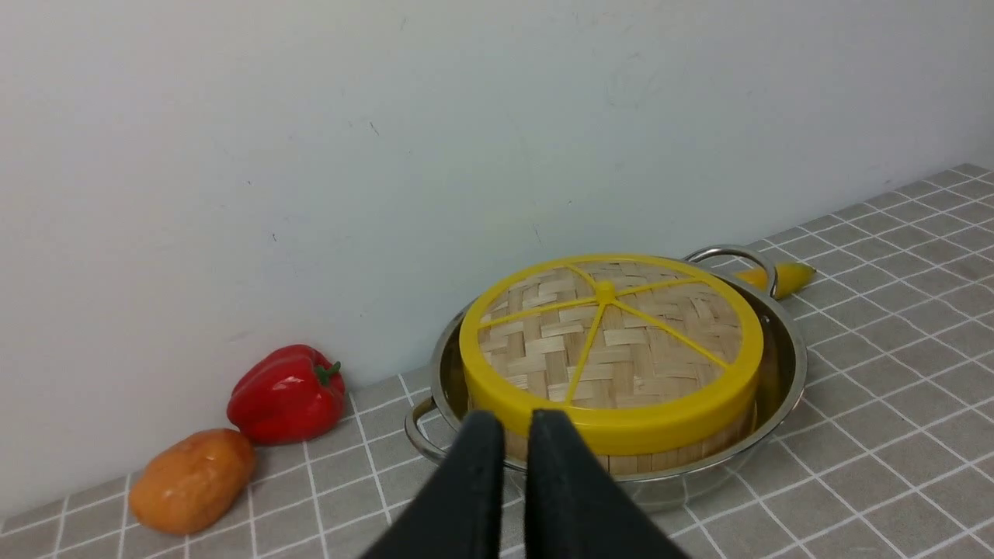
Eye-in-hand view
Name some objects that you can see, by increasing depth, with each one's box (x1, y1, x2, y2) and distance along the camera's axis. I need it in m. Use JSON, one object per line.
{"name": "yellow woven bamboo lid", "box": [459, 255, 763, 455], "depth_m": 0.471}
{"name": "metal bowl", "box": [405, 247, 807, 512], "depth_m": 0.486}
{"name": "brown potato", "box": [129, 429, 255, 535], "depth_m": 0.501}
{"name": "red bell pepper", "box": [227, 345, 346, 445], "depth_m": 0.566}
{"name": "yellow banana", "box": [735, 262, 816, 300], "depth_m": 0.673}

